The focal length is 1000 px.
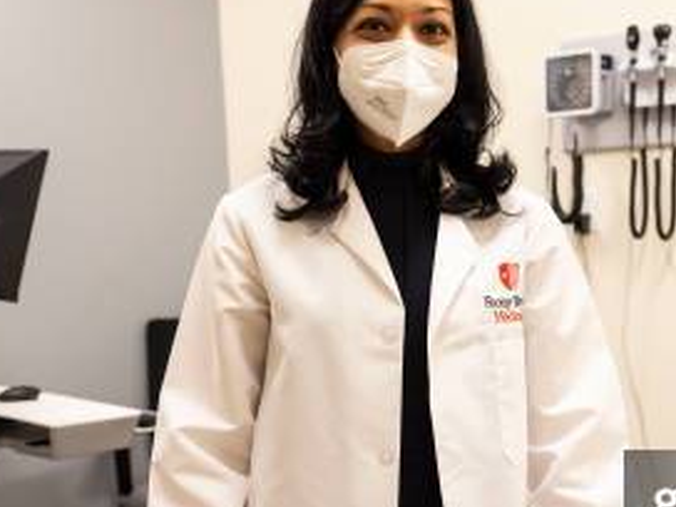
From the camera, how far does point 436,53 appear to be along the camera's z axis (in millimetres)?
1129

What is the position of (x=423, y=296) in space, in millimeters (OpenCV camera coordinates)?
(94, 47, 1086)

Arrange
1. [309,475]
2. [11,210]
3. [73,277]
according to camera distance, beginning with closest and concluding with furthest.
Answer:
[309,475]
[11,210]
[73,277]

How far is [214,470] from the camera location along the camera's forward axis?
1098mm

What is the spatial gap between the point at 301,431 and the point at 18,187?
1174mm

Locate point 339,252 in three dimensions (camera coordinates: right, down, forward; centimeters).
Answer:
(0, 0, 110)

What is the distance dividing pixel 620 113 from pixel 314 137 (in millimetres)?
1279

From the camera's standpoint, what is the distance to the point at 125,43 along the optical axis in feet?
9.33

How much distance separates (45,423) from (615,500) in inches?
51.3

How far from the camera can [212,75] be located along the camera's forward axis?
10.1 ft

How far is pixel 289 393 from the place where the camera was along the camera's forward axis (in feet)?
3.50

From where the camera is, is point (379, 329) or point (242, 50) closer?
point (379, 329)

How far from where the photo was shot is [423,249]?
1.12 metres

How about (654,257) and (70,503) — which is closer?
(654,257)

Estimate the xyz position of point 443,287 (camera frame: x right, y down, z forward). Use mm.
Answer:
(114, 36, 1075)

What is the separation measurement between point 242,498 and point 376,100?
0.46 metres

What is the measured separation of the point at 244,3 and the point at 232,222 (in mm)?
2003

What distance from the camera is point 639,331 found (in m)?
2.24

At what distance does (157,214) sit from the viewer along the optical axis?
2.90 metres

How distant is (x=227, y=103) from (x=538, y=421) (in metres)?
2.15

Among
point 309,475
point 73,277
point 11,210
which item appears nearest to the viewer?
point 309,475

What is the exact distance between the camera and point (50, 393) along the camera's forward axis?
2.57 metres

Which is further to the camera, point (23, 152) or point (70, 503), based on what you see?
point (70, 503)
